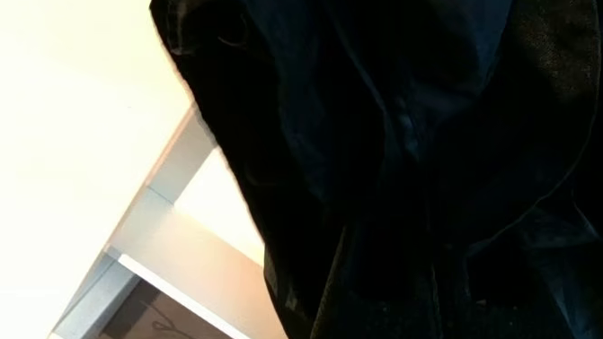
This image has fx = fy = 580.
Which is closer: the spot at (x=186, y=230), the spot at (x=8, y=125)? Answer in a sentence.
The nearer one is the spot at (x=8, y=125).
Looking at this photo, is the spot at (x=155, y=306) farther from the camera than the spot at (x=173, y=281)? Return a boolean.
true
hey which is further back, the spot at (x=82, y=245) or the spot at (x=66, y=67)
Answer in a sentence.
It's the spot at (x=82, y=245).
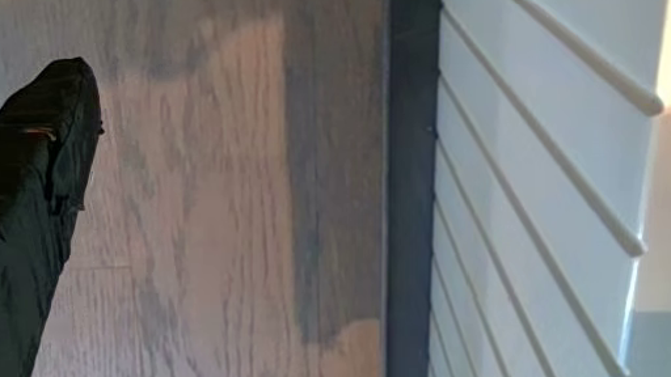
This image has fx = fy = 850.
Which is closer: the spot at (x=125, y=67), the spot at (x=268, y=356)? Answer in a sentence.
The nearer one is the spot at (x=125, y=67).
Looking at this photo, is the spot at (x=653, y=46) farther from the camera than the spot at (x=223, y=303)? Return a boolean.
false
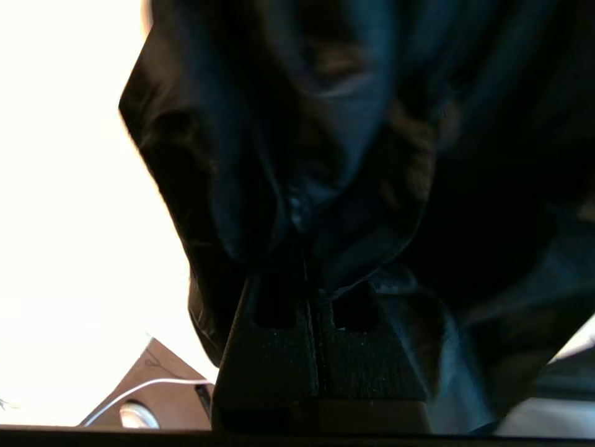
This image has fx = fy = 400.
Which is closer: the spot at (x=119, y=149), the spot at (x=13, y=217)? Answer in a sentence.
The nearer one is the spot at (x=119, y=149).
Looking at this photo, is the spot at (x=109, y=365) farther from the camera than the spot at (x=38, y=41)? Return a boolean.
true
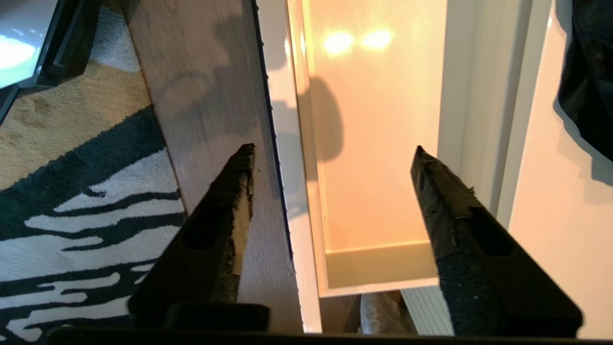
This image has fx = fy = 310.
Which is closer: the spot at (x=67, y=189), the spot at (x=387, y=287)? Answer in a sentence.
The nearer one is the spot at (x=387, y=287).
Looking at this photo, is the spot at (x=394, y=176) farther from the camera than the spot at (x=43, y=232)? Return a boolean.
false
